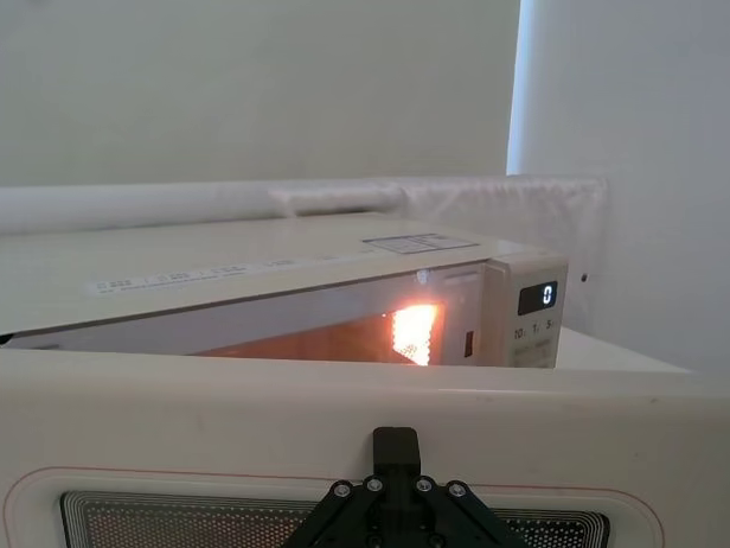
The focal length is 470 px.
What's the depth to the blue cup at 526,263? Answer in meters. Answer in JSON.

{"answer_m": null}

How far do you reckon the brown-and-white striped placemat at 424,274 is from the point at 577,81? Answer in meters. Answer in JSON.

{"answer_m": null}

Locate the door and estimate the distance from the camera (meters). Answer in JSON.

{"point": [198, 421], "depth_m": 0.165}

